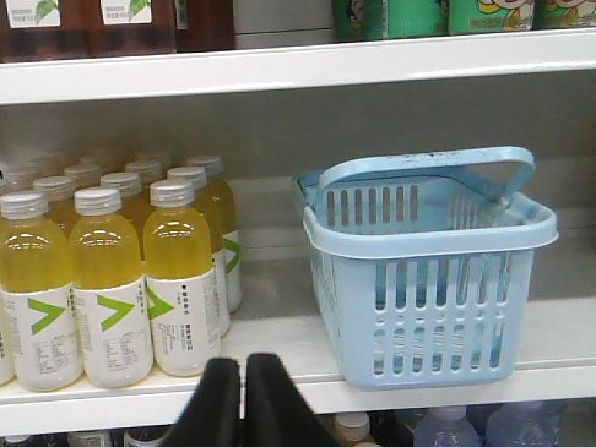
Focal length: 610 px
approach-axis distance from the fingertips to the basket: 34.4 cm.
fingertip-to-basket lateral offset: 16.1 cm right.
